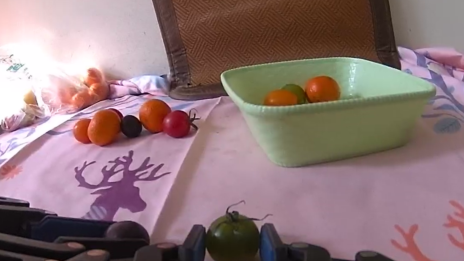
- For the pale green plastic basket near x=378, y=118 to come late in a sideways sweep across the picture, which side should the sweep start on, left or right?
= left
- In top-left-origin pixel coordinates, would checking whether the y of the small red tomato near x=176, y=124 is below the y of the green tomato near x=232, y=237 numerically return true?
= yes
